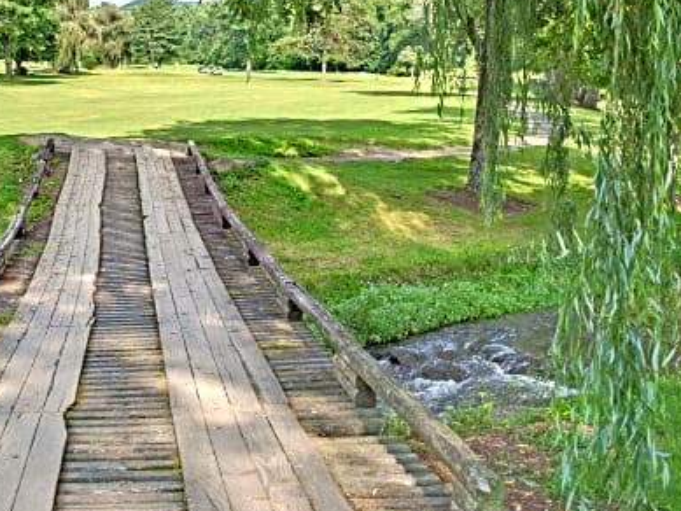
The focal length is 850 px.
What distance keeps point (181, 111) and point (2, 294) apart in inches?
840

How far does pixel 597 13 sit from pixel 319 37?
13.1 meters

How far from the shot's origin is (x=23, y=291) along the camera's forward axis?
7.67 m

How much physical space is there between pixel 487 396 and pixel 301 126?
16.9m

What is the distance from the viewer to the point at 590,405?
95.4 inches

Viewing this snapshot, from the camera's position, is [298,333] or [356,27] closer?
[298,333]

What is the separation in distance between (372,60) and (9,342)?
6874 centimetres

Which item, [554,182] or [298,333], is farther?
[298,333]

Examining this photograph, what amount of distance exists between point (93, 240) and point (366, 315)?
3.45 meters

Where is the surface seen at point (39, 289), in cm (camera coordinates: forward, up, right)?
(773, -34, -283)

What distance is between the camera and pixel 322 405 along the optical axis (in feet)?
17.0

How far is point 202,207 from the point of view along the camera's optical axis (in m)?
12.5

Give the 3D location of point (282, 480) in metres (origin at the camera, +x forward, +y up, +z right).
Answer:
(4.10, -1.03, -0.29)

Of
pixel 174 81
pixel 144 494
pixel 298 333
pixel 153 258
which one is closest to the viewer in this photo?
pixel 144 494

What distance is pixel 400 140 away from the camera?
890 inches

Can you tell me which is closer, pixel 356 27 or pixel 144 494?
pixel 144 494

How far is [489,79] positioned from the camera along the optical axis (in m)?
3.01

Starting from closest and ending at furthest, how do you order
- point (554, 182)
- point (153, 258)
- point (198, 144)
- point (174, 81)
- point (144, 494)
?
point (554, 182) → point (144, 494) → point (153, 258) → point (198, 144) → point (174, 81)

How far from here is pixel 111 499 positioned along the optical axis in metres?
3.85

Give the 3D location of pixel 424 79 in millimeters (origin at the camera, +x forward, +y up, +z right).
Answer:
(3174, 644, 292)

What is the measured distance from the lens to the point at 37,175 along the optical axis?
1274cm

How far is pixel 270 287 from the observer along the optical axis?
27.2 ft

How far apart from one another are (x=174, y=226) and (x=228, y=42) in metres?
56.9
